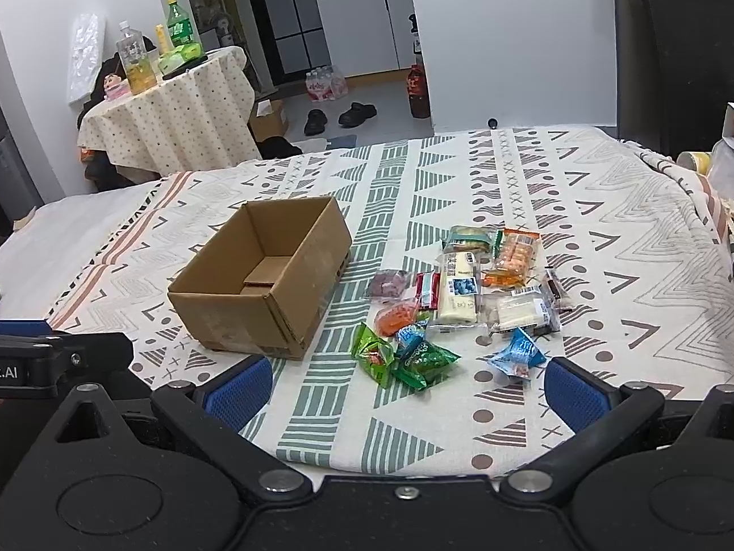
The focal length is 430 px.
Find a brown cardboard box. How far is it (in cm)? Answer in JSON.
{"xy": [254, 280], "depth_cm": 58.0}
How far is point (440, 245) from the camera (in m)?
0.594
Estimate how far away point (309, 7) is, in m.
2.990
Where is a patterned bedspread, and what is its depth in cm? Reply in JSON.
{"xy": [658, 314], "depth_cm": 40.1}
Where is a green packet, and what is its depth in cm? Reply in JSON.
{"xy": [374, 352], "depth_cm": 42.2}
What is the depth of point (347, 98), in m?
2.707
